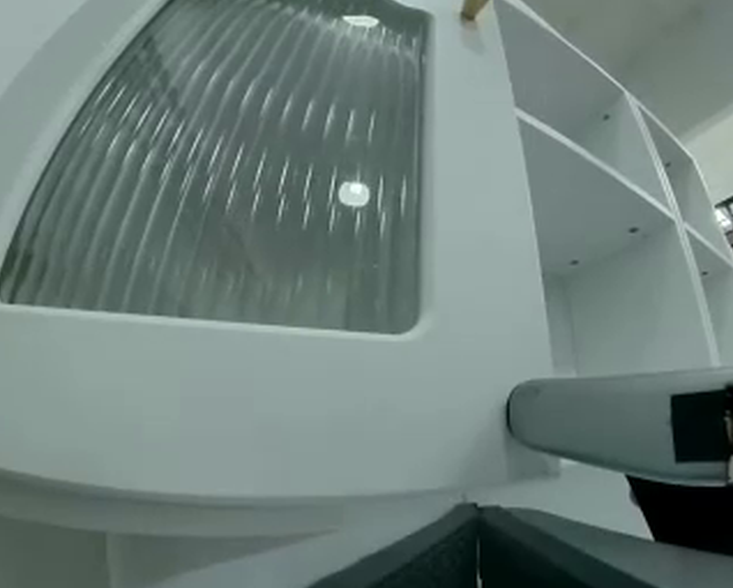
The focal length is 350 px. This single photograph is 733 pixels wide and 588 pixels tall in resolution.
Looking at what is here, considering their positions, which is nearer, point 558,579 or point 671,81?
point 558,579

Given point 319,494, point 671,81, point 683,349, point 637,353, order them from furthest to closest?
point 671,81 > point 637,353 > point 683,349 > point 319,494

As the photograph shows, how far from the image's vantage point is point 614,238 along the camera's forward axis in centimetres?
45.8

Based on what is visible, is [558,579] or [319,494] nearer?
[558,579]

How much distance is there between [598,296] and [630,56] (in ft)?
16.187

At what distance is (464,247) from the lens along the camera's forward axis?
150 millimetres

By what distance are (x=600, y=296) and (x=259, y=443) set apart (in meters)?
0.579

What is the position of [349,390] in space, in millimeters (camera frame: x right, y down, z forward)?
(-7, 35, 128)

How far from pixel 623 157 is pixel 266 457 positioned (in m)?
0.693

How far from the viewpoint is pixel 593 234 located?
0.461 m

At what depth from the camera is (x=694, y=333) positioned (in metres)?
0.330

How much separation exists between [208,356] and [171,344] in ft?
0.052

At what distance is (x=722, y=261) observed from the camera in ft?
1.466

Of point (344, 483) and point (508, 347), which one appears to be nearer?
point (344, 483)

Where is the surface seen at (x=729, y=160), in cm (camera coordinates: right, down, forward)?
(443.6, -196.8, 280.8)

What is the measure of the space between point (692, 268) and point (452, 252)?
47.1 cm

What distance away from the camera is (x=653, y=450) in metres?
0.069

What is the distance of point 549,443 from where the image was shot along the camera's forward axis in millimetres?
101

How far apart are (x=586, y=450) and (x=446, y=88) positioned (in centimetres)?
20.1

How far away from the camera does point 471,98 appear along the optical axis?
0.191 metres

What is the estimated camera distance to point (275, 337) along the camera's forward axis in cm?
13.3

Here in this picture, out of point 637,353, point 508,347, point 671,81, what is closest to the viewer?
point 508,347

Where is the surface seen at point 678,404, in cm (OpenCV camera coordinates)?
(8.3, 2.9, 6.6)
